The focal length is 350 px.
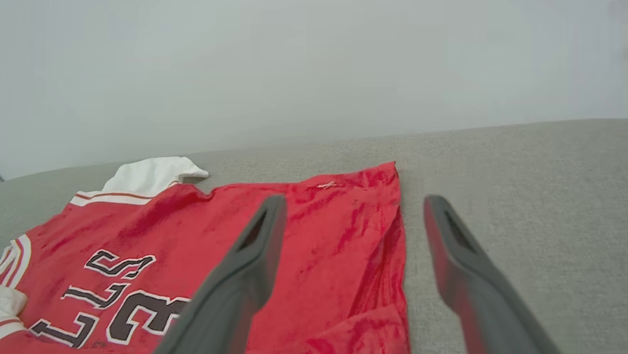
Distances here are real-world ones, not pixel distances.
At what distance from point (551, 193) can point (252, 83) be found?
522 mm

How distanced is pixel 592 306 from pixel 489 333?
20.6 centimetres

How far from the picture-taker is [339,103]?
2.088 feet

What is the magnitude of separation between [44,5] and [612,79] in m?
0.99

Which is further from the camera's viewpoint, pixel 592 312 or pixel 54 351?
pixel 54 351

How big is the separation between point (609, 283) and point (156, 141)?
2.616 feet

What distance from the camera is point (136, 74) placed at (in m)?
0.70

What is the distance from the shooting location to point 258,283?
0.267 ft

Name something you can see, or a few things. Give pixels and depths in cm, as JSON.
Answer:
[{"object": "garment", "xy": [336, 246], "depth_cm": 28.6}]

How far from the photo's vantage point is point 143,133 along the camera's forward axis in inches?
30.54

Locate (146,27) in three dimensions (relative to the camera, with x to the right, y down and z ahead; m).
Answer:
(-0.294, -0.264, 0.637)

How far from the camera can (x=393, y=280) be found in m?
0.25

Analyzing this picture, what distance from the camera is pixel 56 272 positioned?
347 millimetres

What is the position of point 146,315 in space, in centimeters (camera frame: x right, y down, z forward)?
(-12.9, 10.6, 27.4)

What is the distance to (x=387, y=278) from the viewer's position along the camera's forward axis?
0.25 meters

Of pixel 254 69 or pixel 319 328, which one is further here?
pixel 254 69

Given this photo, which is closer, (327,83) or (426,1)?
(426,1)

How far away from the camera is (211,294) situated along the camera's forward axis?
0.238 feet
